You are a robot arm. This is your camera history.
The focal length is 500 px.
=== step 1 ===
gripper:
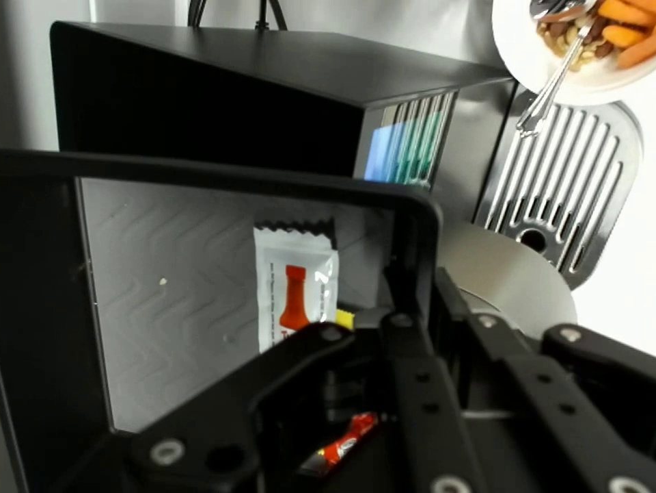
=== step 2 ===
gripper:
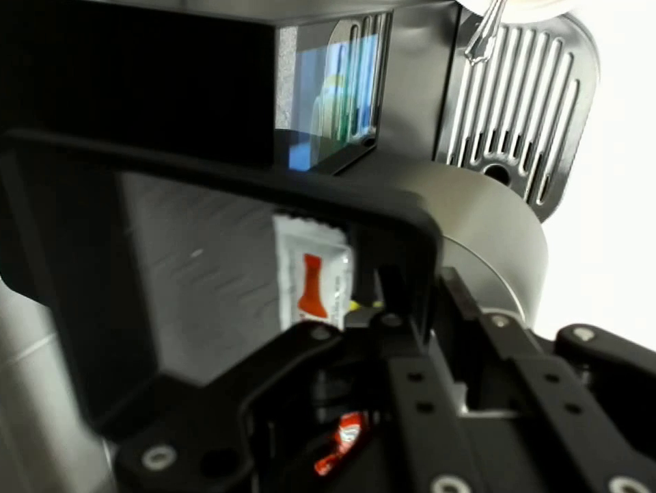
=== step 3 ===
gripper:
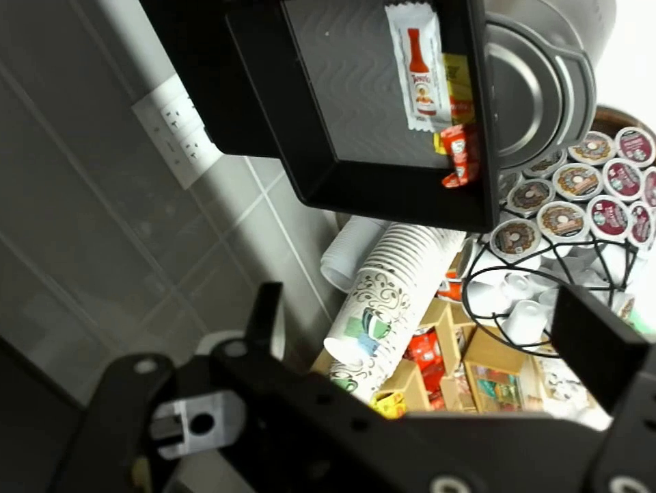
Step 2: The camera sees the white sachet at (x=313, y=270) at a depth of 0.199 m.
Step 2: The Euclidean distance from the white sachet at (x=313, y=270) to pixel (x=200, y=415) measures 0.111 m.
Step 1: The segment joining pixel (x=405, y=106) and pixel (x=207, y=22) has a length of 0.432 m.
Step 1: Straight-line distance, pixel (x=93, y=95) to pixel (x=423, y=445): 0.311 m.
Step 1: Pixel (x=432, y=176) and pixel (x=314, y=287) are 0.174 m apart.
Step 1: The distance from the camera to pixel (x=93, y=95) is 0.311 m.
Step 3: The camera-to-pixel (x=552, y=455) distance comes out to 0.086 m.
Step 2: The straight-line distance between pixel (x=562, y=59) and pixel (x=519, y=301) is 0.278 m.
